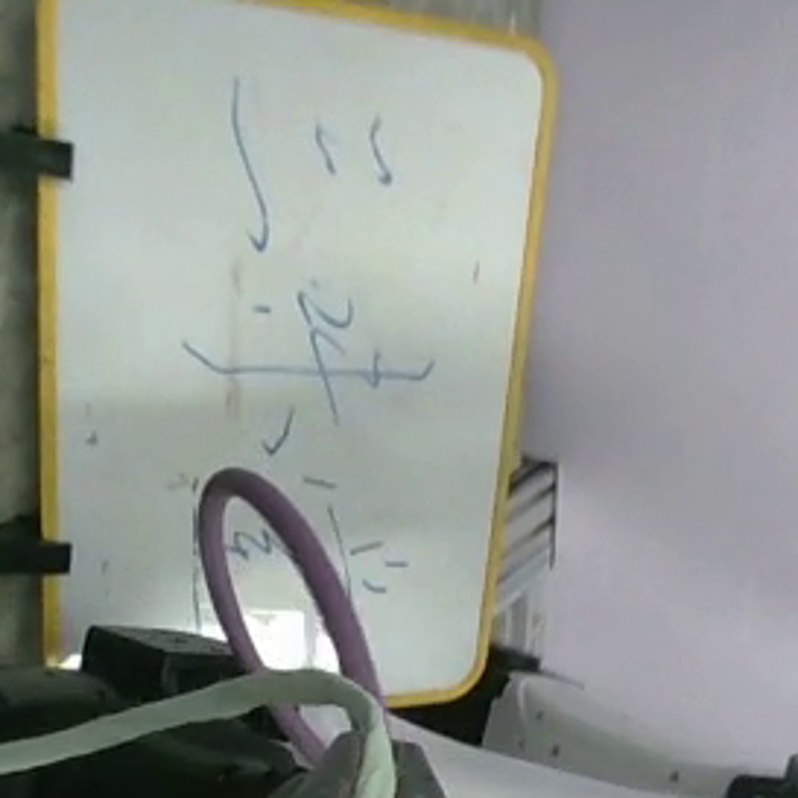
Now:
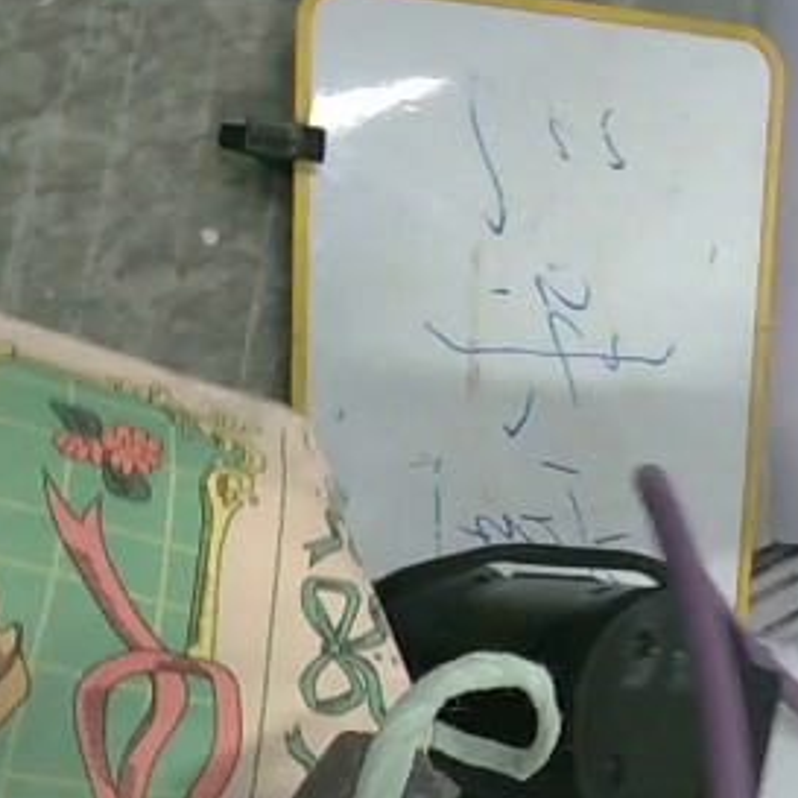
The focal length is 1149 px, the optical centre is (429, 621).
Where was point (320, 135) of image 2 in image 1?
[67, 151]
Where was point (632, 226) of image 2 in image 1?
[398, 242]
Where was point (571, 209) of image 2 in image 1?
[336, 224]
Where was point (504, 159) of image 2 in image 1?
[267, 171]
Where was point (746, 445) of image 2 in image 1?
[500, 455]
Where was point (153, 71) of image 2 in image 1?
out of view
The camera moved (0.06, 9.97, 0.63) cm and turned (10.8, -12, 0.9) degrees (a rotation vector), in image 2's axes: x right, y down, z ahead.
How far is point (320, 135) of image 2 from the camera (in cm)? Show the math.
Match in image 1: (67, 151)
Lens distortion: small
With the camera's turn undone = (67, 151) rotated by (-10.8, 12, -0.9) degrees = (326, 406)
Shift in y = 406 − 135 = 271 px
Pixels from centre = 406 − 621 = -215 px
Depth = (focal length × move down − pixels from centre × move ahead) / shift = (1149 × 9.97 − (-215) × 0.63) / 271 = (11455.53 − (-135.45)) / 271 = 11590.98 / 271 = 42.8 cm
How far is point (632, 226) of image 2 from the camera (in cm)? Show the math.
Match in image 1: (398, 242)
Lens distortion: small
With the camera's turn undone = (398, 242) rotated by (-10.8, 12, -0.9) degrees = (634, 466)
Shift in y = 466 − 226 = 240 px
Pixels from centre = 466 − 621 = -155 px
Depth = (focal length × move down − pixels from centre × move ahead) / shift = (1149 × 9.97 − (-155) × 0.63) / 240 = (11455.53 − (-97.65)) / 240 = 11553.18 / 240 = 48.1 cm
